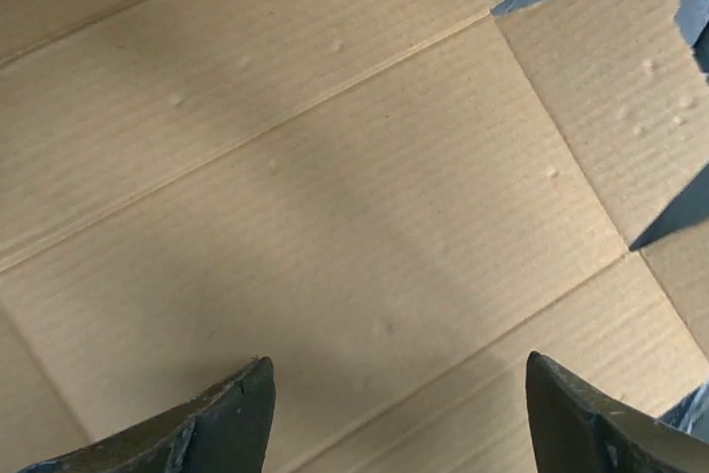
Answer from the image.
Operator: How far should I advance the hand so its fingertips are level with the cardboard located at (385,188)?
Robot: Close to 51mm.
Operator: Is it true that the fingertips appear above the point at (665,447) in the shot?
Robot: Yes.
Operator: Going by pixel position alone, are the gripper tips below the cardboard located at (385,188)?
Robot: Yes.
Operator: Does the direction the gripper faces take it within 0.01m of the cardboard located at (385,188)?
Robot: No.
